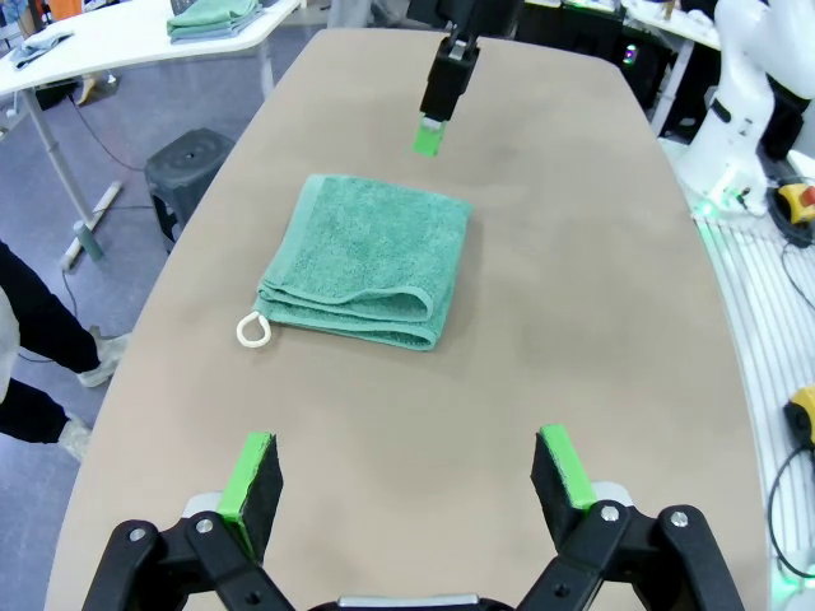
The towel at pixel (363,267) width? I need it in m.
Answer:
0.172 m
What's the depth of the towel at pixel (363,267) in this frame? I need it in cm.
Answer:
42.0 cm
